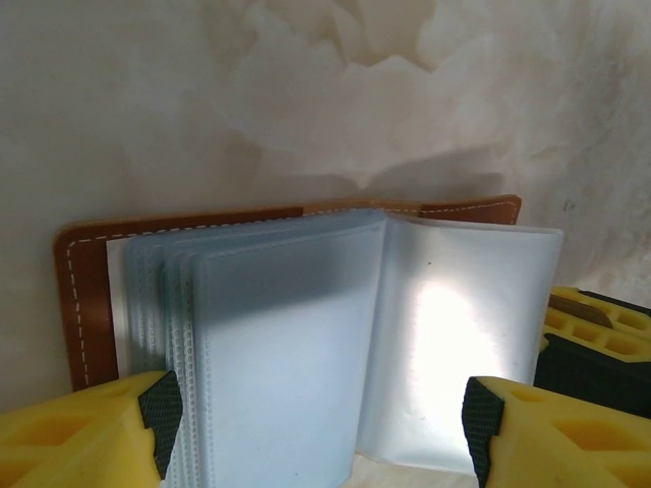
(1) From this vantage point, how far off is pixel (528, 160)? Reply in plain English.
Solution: The depth of pixel (528, 160) is 6.9 inches.
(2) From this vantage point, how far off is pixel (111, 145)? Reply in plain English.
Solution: The depth of pixel (111, 145) is 3.2 inches.
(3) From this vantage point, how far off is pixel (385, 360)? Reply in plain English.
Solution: The depth of pixel (385, 360) is 5.1 inches.
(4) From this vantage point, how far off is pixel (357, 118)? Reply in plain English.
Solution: The depth of pixel (357, 118) is 4.5 inches.
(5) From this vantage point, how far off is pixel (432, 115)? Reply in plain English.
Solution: The depth of pixel (432, 115) is 5.2 inches.
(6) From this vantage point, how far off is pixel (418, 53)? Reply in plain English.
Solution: The depth of pixel (418, 53) is 4.7 inches.
